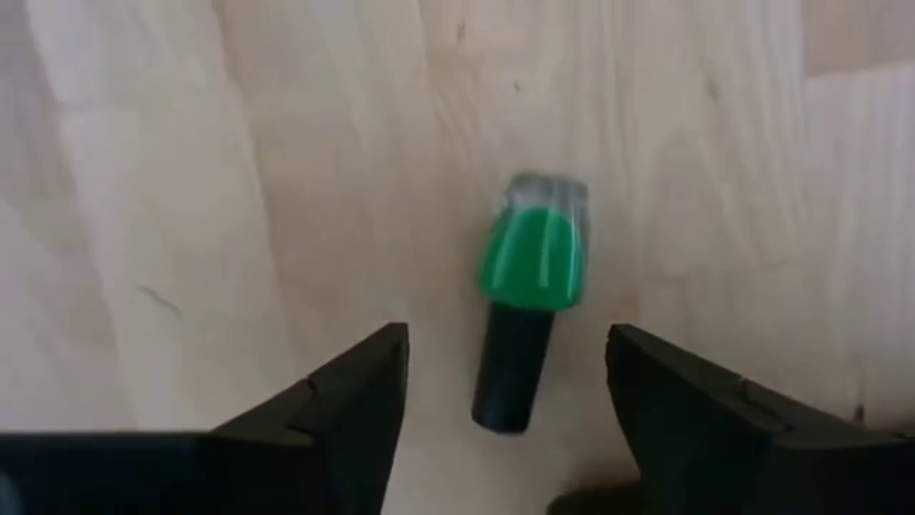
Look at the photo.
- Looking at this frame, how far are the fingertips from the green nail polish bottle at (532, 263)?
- 0.019 m
